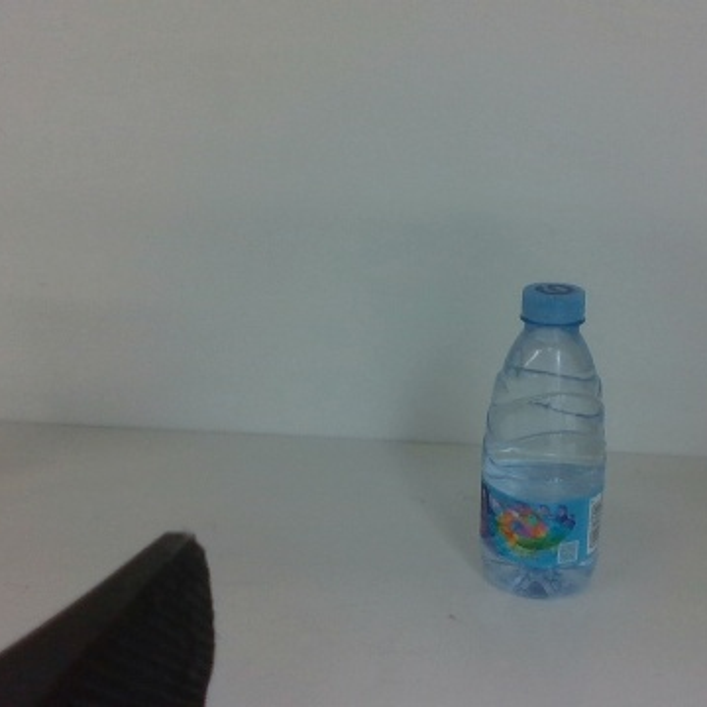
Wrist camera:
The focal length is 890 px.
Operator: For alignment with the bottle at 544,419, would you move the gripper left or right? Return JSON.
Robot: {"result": "right"}
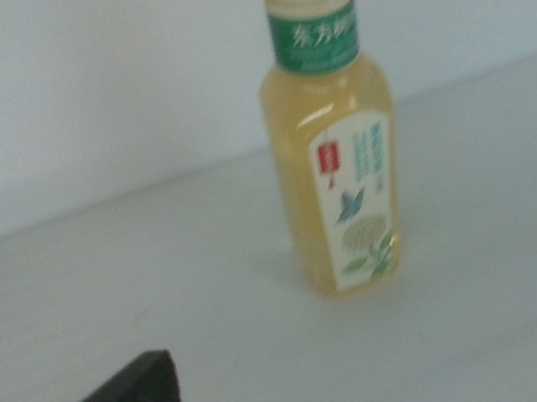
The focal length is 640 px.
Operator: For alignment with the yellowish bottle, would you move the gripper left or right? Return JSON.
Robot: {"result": "left"}
